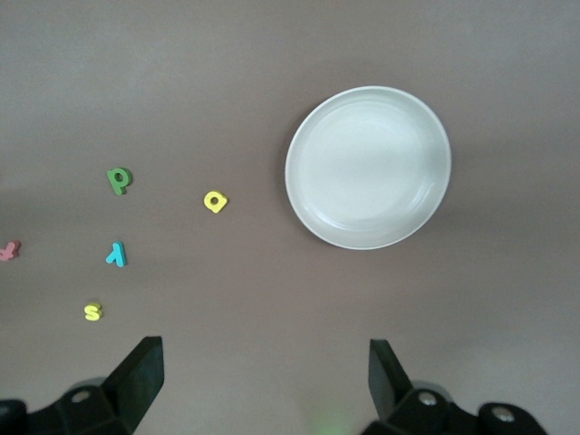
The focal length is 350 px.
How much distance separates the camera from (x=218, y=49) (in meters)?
0.396

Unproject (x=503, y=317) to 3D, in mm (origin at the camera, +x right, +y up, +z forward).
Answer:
(312, -146, 514)

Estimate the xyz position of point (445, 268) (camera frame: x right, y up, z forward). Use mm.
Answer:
(214, -70, 488)

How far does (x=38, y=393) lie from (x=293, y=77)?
0.619 meters

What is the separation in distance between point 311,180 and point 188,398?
404mm

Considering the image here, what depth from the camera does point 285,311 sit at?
509mm

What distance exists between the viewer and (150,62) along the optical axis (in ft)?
1.312

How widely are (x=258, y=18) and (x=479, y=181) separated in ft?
1.099

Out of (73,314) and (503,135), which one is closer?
(503,135)

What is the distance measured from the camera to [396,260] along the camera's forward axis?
48.4 centimetres

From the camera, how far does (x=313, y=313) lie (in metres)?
0.511

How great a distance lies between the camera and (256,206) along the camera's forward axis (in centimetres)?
45.8

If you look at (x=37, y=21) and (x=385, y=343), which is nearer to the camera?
(x=385, y=343)

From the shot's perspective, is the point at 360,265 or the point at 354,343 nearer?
the point at 360,265

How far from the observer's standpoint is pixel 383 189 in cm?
44.8

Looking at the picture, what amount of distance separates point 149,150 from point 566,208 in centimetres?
54.7

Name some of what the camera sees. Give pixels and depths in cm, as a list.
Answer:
- round cream-beige plate (316, 117): 40.7 cm

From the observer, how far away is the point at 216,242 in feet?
1.555
